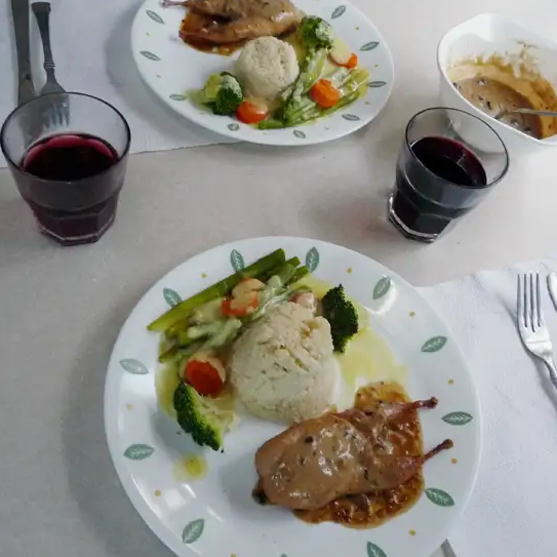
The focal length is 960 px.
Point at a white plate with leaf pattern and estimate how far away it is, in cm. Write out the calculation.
Pixel: (231, 474)
Edge pixels: (114, 455), (480, 431)
Size in the image = sqrt((480 - 114)^2 + (455 - 431)^2) = 367 px
True size ≈ 24.0 cm
Distance from the camera = focal length * true size / size in the image = 960 * 24.0 / 367 = 62.8 cm
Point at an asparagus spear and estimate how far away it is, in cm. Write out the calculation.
Pixel: (215, 291)
Edge pixels: (149, 329), (283, 252)
Size in the image = sqrt((283 - 149)^2 + (329 - 252)^2) = 155 px
True size ≈ 11.3 cm
Distance from the camera = focal length * true size / size in the image = 960 * 11.3 / 155 = 70.0 cm
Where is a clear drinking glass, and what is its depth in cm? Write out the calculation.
Pixel: (68, 162)
Edge pixels: (53, 93), (85, 242)
Size in the image = sqrt((85 - 53)^2 + (242 - 93)^2) = 152 px
True size ≈ 11.2 cm
Distance from the camera = focal length * true size / size in the image = 960 * 11.2 / 152 = 70.7 cm
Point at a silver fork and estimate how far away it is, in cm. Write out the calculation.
Pixel: (49, 66)
Edge pixels: (39, 1), (61, 125)
Size in the image = sqrt((61 - 39)^2 + (125 - 1)^2) = 126 px
True size ≈ 10.5 cm
Distance from the camera = focal length * true size / size in the image = 960 * 10.5 / 126 = 80.0 cm
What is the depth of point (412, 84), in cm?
92.1
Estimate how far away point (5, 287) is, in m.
0.690
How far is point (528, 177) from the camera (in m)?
0.878
